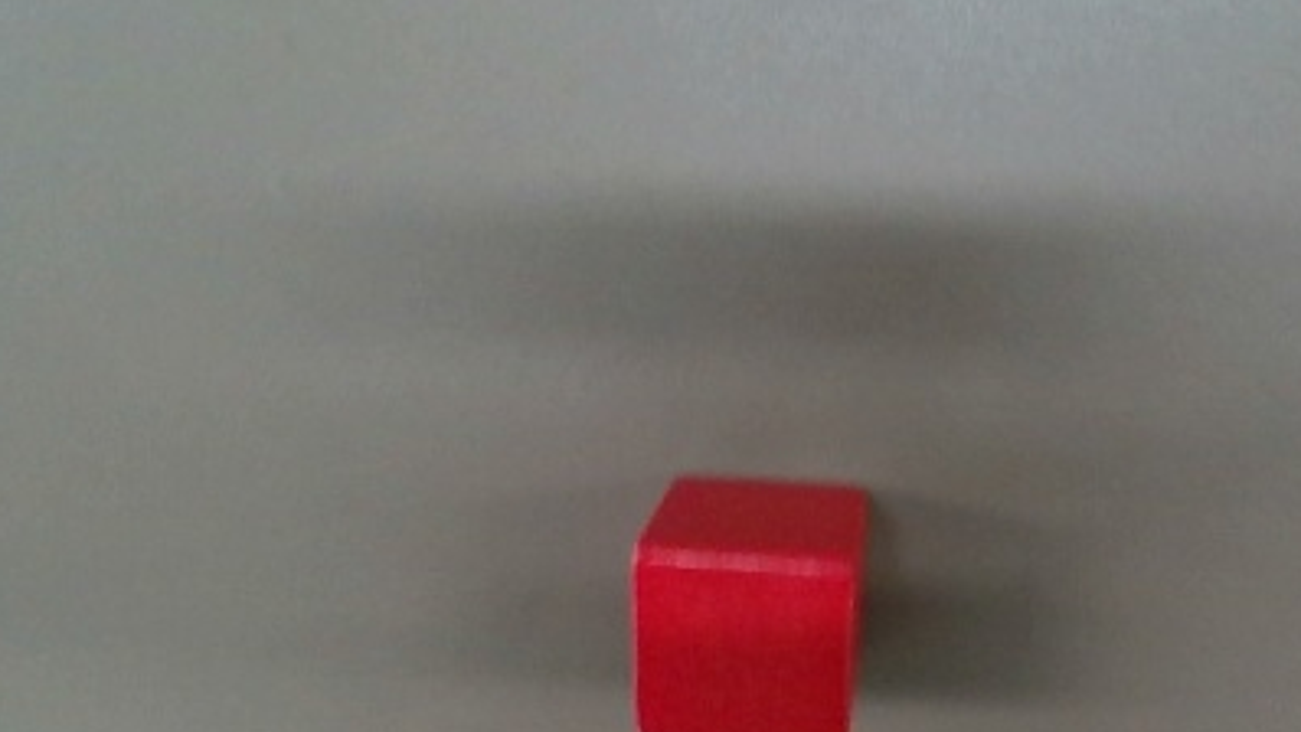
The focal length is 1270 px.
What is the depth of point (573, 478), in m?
0.312
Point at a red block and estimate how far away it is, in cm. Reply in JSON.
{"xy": [750, 615], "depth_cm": 26.8}
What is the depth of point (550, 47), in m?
0.279
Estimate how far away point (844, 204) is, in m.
0.286
